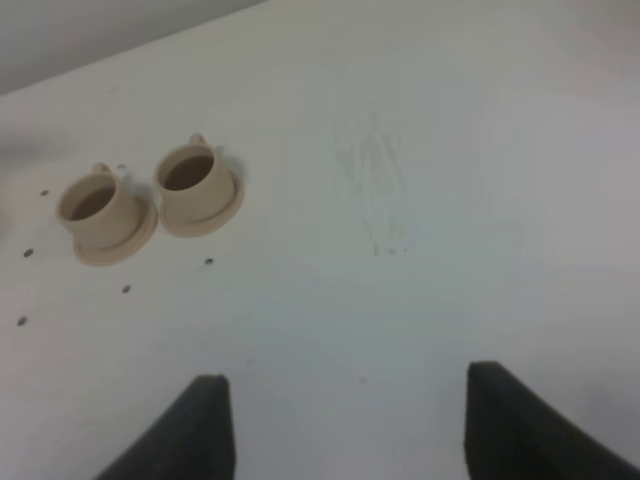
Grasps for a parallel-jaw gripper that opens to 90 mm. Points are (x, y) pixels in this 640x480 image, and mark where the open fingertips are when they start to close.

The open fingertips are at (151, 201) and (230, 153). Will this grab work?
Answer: Yes

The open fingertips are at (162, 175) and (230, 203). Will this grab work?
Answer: Yes

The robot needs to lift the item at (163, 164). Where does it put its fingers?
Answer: [[162, 218], [221, 153]]

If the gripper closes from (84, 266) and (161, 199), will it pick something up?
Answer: No

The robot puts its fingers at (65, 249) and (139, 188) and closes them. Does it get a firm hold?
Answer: Yes

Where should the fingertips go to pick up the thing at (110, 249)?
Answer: [[64, 246], [138, 189]]

